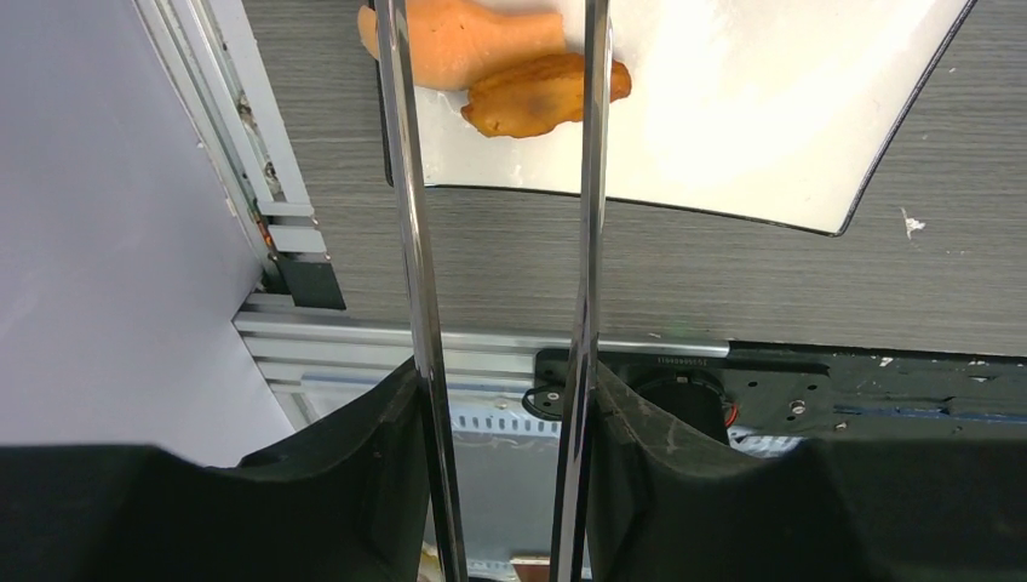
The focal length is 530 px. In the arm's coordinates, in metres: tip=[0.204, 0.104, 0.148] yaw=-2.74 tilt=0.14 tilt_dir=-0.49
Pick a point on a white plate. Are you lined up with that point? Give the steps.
White plate: at (753, 124)
Where the gripper would land: (530, 149)
Offset right in the image: about 0.094 m
Offset up in the image: about 0.015 m
Image right, in the arm's axes = (cos(yaw), sin(yaw)) = (cos(-2.74), sin(-2.74)) = (-0.920, -0.391)
Image up, in the arm's axes = (-sin(yaw), cos(yaw)) = (0.391, -0.920)
Move = offset right * image right + offset up * image up = 0.094 * (-0.920, -0.391) + 0.015 * (0.391, -0.920) = (-0.081, -0.051) m
Goal = tip + move = (0.204, 0.104) + (-0.081, -0.051) = (0.123, 0.053) m
Distance to move = sqrt((-0.081)^2 + (-0.051)^2) = 0.096 m
Lined up (within 0.02 m)? 0.096 >= 0.02, so no
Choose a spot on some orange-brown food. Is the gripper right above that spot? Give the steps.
Orange-brown food: at (529, 97)
Where the gripper would land: (530, 149)
Offset right in the image: about 0.000 m
Offset up in the image: about 0.030 m
Image right, in the arm's axes = (cos(yaw), sin(yaw)) = (cos(-2.74), sin(-2.74)) = (-0.920, -0.391)
Image up, in the arm's axes = (-sin(yaw), cos(yaw)) = (0.391, -0.920)
Move = offset right * image right + offset up * image up = 0.000 * (-0.920, -0.391) + 0.030 * (0.391, -0.920) = (0.012, -0.028) m
Goal = tip + move = (0.204, 0.104) + (0.012, -0.028) = (0.216, 0.076) m
Distance to move = sqrt(0.012^2 + (-0.028)^2) = 0.030 m
Lined up (within 0.02 m)? 0.030 >= 0.02, so no
